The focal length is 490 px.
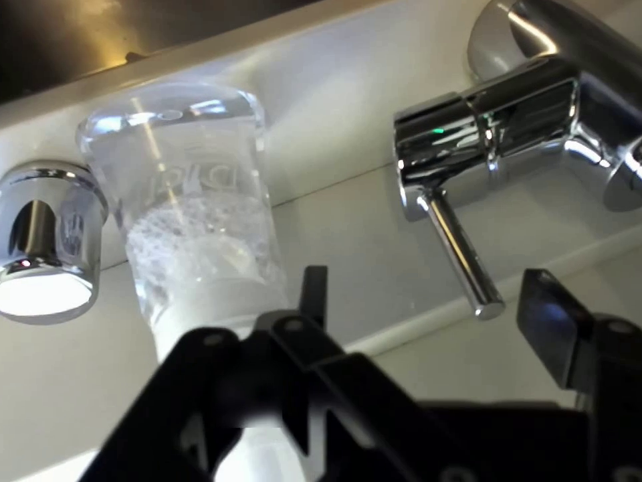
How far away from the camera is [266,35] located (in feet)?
0.721

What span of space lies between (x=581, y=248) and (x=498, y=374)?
0.253 ft

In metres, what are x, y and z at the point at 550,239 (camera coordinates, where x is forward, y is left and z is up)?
(0.248, -0.118, 0.001)

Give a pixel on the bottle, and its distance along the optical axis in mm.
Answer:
(193, 201), 184 mm

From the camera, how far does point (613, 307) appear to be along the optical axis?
0.818 feet

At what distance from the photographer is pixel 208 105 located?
22.3 centimetres

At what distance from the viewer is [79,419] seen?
231mm

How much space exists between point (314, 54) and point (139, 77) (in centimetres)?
7.8

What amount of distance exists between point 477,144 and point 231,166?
0.100 metres

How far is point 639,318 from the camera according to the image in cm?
24.4

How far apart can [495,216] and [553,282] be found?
11.7cm

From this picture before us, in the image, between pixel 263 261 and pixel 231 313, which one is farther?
pixel 263 261

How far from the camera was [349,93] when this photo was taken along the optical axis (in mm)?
250

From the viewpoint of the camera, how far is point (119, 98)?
214 millimetres

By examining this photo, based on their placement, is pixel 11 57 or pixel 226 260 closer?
pixel 226 260

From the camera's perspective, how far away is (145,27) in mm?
286

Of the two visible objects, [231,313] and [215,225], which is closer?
[231,313]

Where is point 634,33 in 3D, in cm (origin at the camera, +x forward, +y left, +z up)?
(28.8, -18.6, 12.3)
